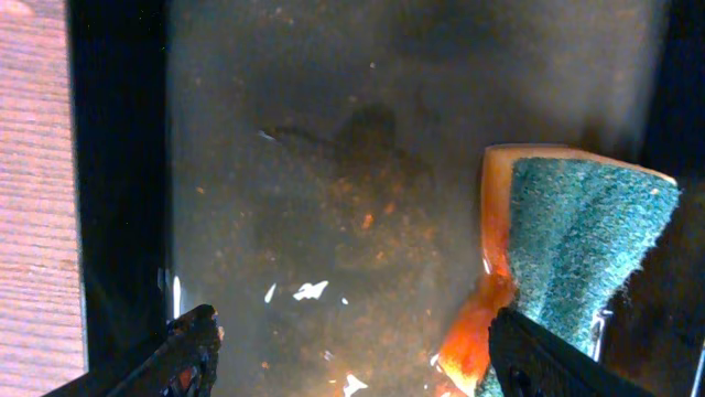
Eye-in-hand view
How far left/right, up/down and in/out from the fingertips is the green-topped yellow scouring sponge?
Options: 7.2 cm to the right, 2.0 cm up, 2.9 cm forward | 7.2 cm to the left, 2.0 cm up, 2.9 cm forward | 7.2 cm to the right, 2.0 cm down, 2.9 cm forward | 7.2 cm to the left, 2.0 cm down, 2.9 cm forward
7.2 cm to the right, 2.0 cm up, 2.9 cm forward
